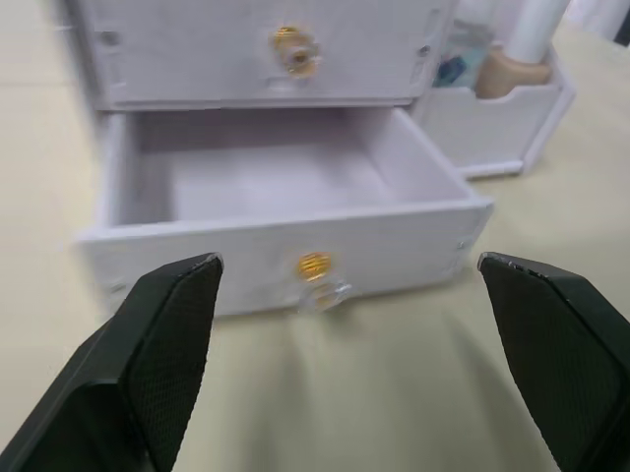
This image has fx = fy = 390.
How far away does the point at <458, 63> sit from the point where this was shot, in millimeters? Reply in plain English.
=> The point at <458, 63> is at a depth of 226 mm.
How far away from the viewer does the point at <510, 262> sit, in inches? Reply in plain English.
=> Looking through the camera, the point at <510, 262> is about 4 in away.
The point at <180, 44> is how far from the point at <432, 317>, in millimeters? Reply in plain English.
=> The 3D distance between the point at <432, 317> and the point at <180, 44> comes to 156 mm.
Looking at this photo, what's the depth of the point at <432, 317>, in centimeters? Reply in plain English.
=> The point at <432, 317> appears at a camera distance of 17 cm.
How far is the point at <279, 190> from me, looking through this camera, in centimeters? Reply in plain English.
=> The range from the camera to the point at <279, 190> is 20 cm.
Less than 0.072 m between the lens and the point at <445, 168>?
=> No.
